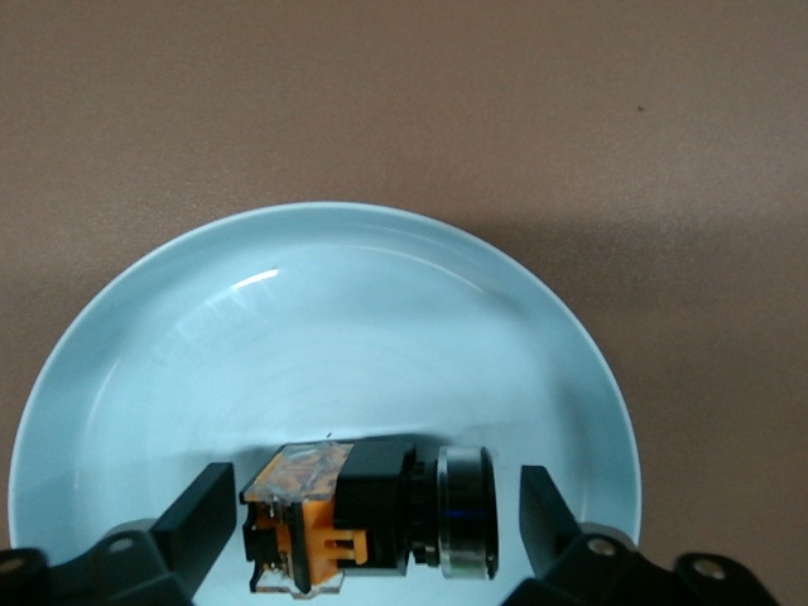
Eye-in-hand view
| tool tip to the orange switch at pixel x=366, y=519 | 3.8 centimeters |
